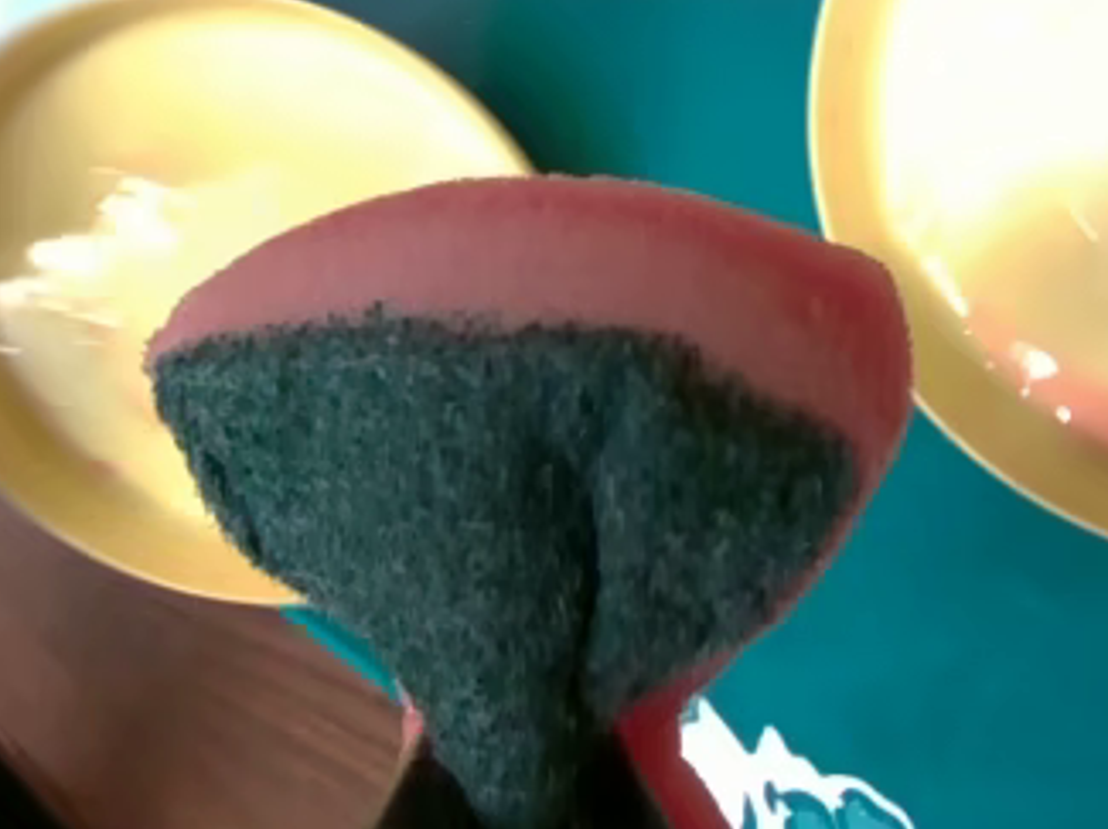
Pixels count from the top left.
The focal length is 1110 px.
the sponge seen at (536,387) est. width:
43 mm
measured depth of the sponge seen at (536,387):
73 mm
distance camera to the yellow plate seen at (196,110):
280 mm
